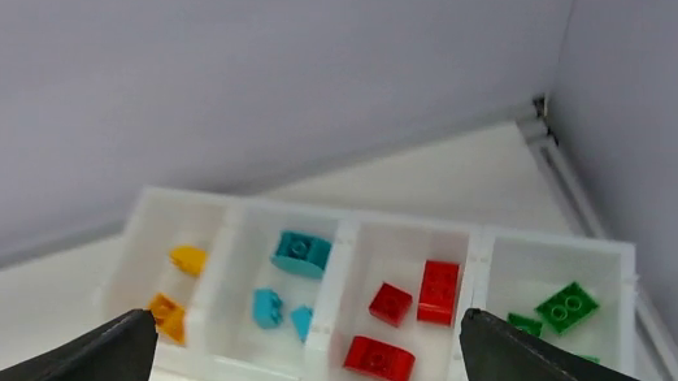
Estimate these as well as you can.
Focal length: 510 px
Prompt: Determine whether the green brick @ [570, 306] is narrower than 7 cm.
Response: yes

